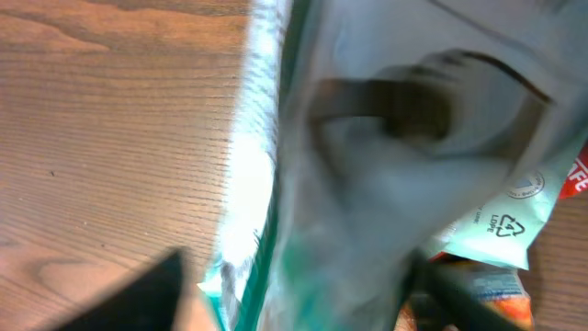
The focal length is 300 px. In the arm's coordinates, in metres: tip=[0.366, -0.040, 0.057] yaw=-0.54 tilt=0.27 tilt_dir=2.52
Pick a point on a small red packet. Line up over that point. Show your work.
Small red packet: pixel (576, 179)
Going straight down, the gripper lands at: (313, 215)
Error right in the picture ≈ 0.098 m
Error up in the picture ≈ 0.019 m
Picture right, in the arm's axes = (cos(yaw), sin(yaw)) = (cos(-0.54), sin(-0.54)) = (0.858, -0.514)
Picture up, in the arm's axes = (-sin(yaw), cos(yaw)) = (0.514, 0.858)
Move = error right × picture right + error up × picture up = 0.098 × (0.858, -0.514) + 0.019 × (0.514, 0.858) = (0.094, -0.034) m
Target = tip + move = (0.366, -0.040) + (0.094, -0.034) = (0.460, -0.074) m
Length of the move = √(0.094² + (-0.034)²) = 0.100 m
Already lined up (within 0.02 m)? 0.100 ≥ 0.02, so no
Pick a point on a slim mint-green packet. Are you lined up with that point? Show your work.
Slim mint-green packet: pixel (491, 235)
Going straight down, the gripper lands at: (313, 215)
Error right in the picture ≈ 0.070 m
Error up in the picture ≈ -0.001 m
Picture right, in the arm's axes = (cos(yaw), sin(yaw)) = (cos(-0.54), sin(-0.54)) = (0.858, -0.514)
Picture up, in the arm's axes = (-sin(yaw), cos(yaw)) = (0.514, 0.858)
Move = error right × picture right + error up × picture up = 0.070 × (0.858, -0.514) + (-0.001) × (0.514, 0.858) = (0.060, -0.037) m
Target = tip + move = (0.366, -0.040) + (0.060, -0.037) = (0.426, -0.077) m
Length of the move = √(0.060² + (-0.037)²) = 0.070 m
Lined up (within 0.02 m)? 0.070 ≥ 0.02, so no
